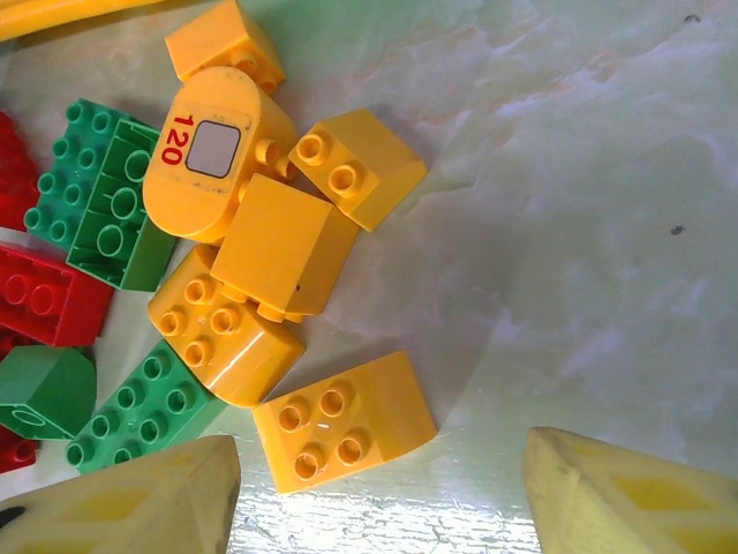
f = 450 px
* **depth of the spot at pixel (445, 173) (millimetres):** 166
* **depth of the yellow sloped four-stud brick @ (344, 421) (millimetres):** 147
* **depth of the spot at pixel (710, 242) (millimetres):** 141
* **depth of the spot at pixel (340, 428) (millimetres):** 147
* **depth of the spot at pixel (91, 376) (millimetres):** 198
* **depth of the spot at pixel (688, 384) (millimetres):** 139
